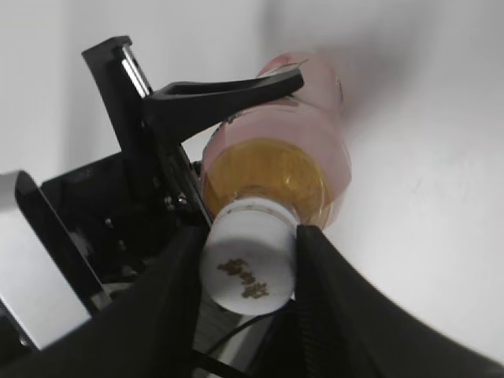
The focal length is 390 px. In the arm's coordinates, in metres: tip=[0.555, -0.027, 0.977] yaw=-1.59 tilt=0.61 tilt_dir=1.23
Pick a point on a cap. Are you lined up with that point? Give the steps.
Cap: at (247, 266)
Where the gripper would land if lowered straight down: (250, 255)
Offset right in the picture ≈ 0.002 m
Offset up in the picture ≈ -0.001 m
Picture right, in the arm's axes = (cos(yaw), sin(yaw)) = (cos(-1.59), sin(-1.59)) = (-0.019, -1.000)
Picture up, in the arm's axes = (-sin(yaw), cos(yaw)) = (1.000, -0.019)
Move = offset right * picture right + offset up * picture up = 0.002 * (-0.019, -1.000) + (-0.001) * (1.000, -0.019) = (-0.001, -0.002) m
Target = tip + move = (0.555, -0.027) + (-0.001, -0.002) = (0.554, -0.029) m
Length of the move = sqrt((-0.001)^2 + (-0.002)^2) = 0.002 m
Lined up (within 0.02 m)? 0.002 < 0.02, so yes
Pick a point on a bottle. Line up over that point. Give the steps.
Bottle: at (275, 176)
Where the gripper would land if lowered straight down: (250, 255)
Offset right in the picture ≈ -0.009 m, ignoring height (the point only appears right of the landing spot because of the viewpoint)
Offset up in the picture ≈ 0.018 m
Picture right, in the arm's axes = (cos(yaw), sin(yaw)) = (cos(-1.59), sin(-1.59)) = (-0.019, -1.000)
Picture up, in the arm's axes = (-sin(yaw), cos(yaw)) = (1.000, -0.019)
Move = offset right * picture right + offset up * picture up = -0.009 * (-0.019, -1.000) + 0.018 * (1.000, -0.019) = (0.018, 0.009) m
Target = tip + move = (0.555, -0.027) + (0.018, 0.009) = (0.573, -0.018) m
Length of the move = sqrt(0.018^2 + 0.009^2) = 0.02012 m
Lined up before the move (within 0.02 m)? 0.02012 >= 0.02, so no
